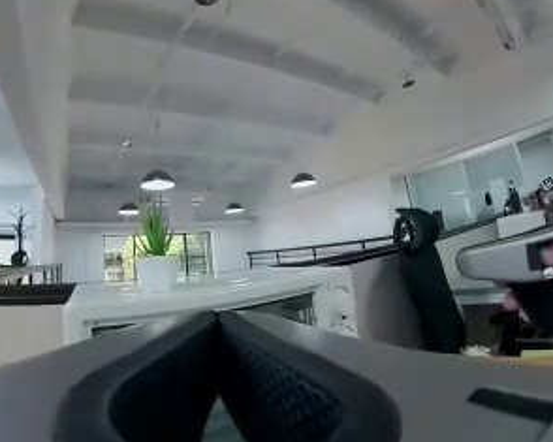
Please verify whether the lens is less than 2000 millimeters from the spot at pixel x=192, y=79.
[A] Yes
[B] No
[B]
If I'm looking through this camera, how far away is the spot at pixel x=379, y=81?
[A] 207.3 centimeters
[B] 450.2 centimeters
[B]
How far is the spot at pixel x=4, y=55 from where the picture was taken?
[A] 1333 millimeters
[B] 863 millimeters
[B]
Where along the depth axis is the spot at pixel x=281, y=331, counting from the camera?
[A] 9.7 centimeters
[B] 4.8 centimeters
[A]
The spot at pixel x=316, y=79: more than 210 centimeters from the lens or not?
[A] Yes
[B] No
[A]
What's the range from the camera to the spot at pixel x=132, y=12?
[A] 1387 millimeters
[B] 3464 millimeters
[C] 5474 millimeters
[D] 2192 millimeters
[D]
